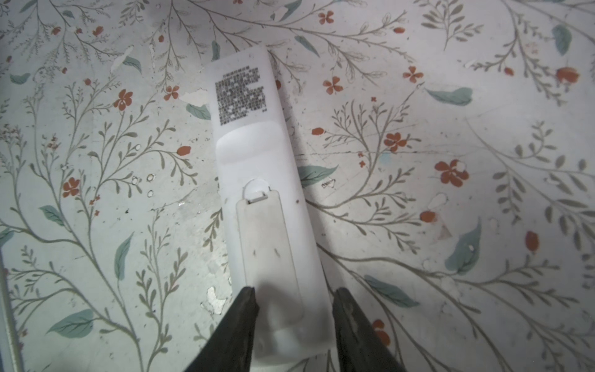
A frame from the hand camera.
Q: Could a parallel gripper set to 2 in close around the black-and-white QR-code sticker? Yes or no?
A: Yes.
Q: Camera-to-black-and-white QR-code sticker range, in inches?
A: 5.4 in.
